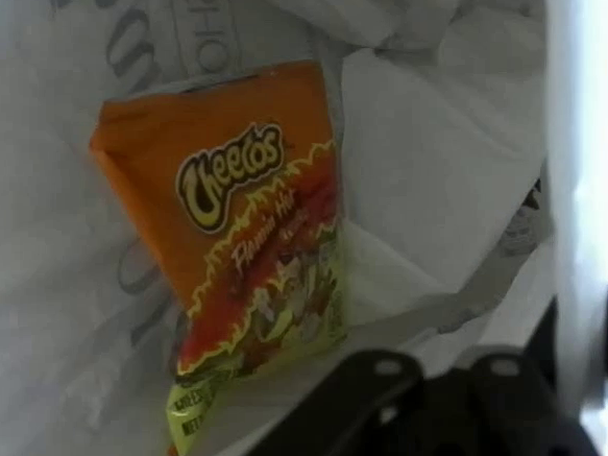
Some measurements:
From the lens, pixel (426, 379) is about 12cm away.
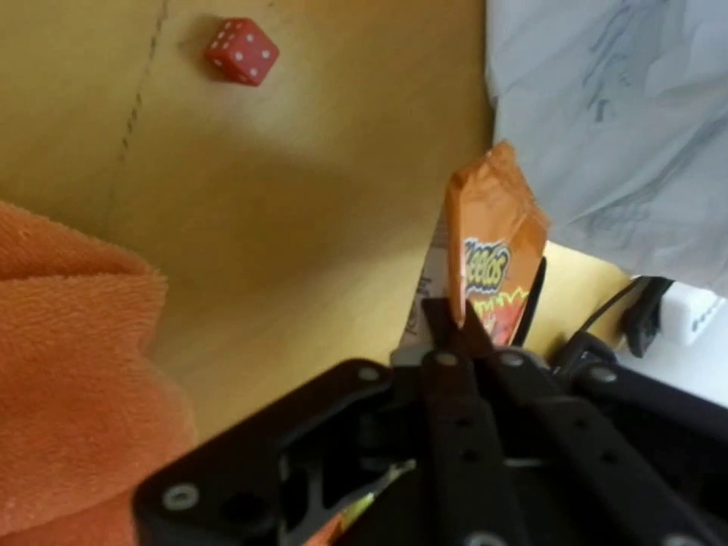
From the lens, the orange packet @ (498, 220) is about 17cm away.
